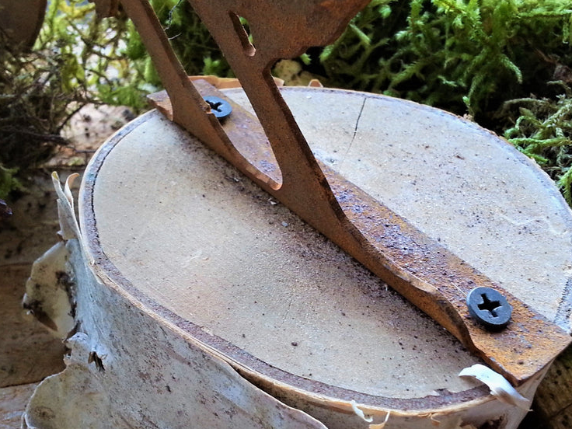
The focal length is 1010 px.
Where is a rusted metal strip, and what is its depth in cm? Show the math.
Position in the image: (402, 257)
Endpoints: (162, 92), (546, 364)
Apparent span = √((546 − 162)² + (364 − 92)²) = 471 px
Actual span ≈ 9.3 cm
Distance = focal length × actual span ÷ apparent span = 1010 × 9.3 ÷ 471 = 19.9 cm
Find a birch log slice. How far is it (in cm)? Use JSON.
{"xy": [302, 322], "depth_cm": 19.3}
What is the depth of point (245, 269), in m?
0.202
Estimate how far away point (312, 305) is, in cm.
19.6
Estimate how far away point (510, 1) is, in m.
0.255
